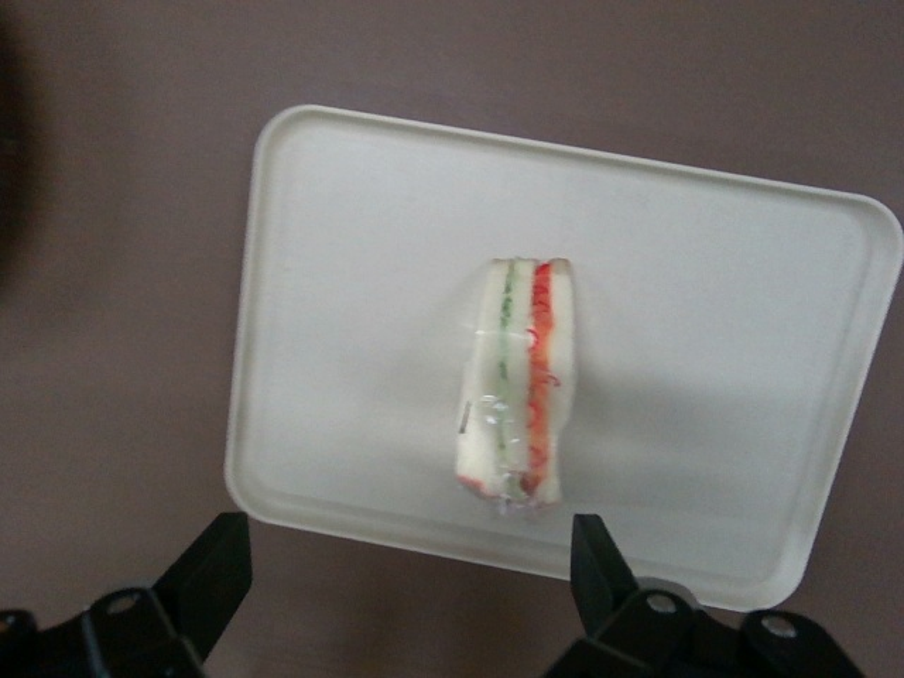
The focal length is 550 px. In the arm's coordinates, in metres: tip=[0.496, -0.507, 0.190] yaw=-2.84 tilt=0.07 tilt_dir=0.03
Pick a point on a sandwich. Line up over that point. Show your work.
Sandwich: pixel (519, 383)
Spot straight below the gripper: (455, 387)
Offset right in the image ≈ 0.037 m
Offset up in the image ≈ 0.012 m
Image right, in the arm's axes = (cos(yaw), sin(yaw)) = (cos(-2.84), sin(-2.84)) = (-0.955, -0.297)
Image up, in the arm's axes = (-sin(yaw), cos(yaw)) = (0.297, -0.955)
Move = offset right × image right + offset up × image up = 0.037 × (-0.955, -0.297) + 0.012 × (0.297, -0.955) = (-0.032, -0.022) m
Target = tip + move = (0.496, -0.507) + (-0.032, -0.022) = (0.464, -0.529) m
Length of the move = √((-0.032)² + (-0.022)²) = 0.039 m
Lined up already (within 0.02 m)? 0.039 ≥ 0.02, so no
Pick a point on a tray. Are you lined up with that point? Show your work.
Tray: pixel (355, 283)
Spot straight below the gripper: (455, 387)
Offset right in the image ≈ -0.060 m
Offset up in the image ≈ 0.065 m
Image right, in the arm's axes = (cos(yaw), sin(yaw)) = (cos(-2.84), sin(-2.84)) = (-0.955, -0.297)
Image up, in the arm's axes = (-sin(yaw), cos(yaw)) = (0.297, -0.955)
Move = offset right × image right + offset up × image up = -0.060 × (-0.955, -0.297) + 0.065 × (0.297, -0.955) = (0.077, -0.044) m
Target = tip + move = (0.496, -0.507) + (0.077, -0.044) = (0.573, -0.551) m
Length of the move = √(0.077² + (-0.044)²) = 0.089 m
Lined up (within 0.02 m)? 0.089 ≥ 0.02, so no
